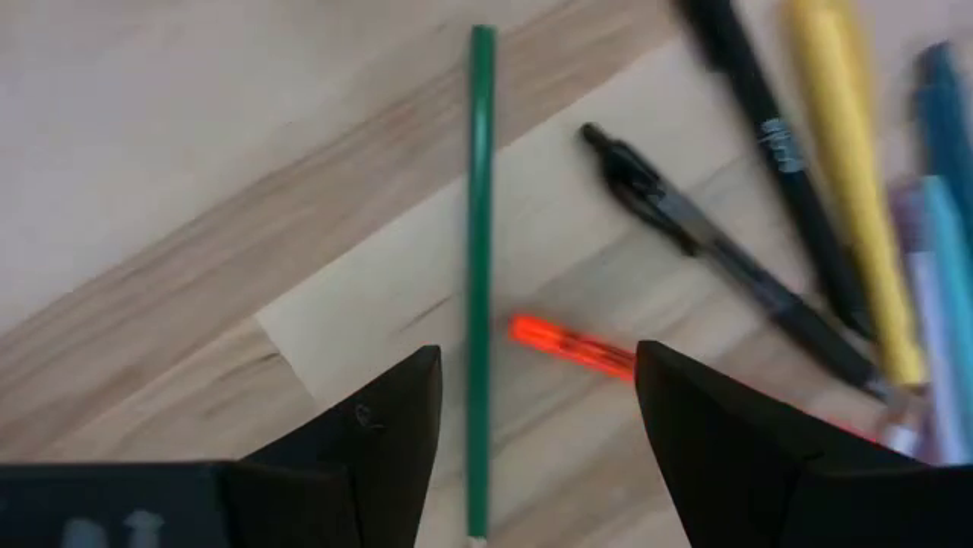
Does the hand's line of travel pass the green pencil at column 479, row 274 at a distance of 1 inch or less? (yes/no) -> yes
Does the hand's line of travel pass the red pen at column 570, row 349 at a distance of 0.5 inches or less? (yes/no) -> no
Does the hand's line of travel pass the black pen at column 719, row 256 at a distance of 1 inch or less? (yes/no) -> no
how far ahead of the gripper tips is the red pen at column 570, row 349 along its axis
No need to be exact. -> about 4 centimetres
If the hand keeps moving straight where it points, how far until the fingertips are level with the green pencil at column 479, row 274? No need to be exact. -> about 5 centimetres
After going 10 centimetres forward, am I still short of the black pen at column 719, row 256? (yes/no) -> no
